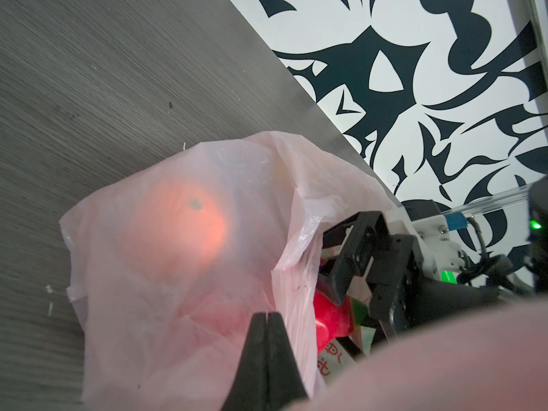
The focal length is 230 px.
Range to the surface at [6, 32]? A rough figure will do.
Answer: roughly 0.16 m
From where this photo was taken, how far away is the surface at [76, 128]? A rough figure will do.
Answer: roughly 0.18 m
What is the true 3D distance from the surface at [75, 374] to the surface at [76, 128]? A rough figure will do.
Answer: roughly 0.16 m
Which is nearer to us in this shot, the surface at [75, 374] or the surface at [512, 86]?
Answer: the surface at [75, 374]
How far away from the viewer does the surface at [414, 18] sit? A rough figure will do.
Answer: roughly 0.48 m
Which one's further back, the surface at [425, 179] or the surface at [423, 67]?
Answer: the surface at [425, 179]
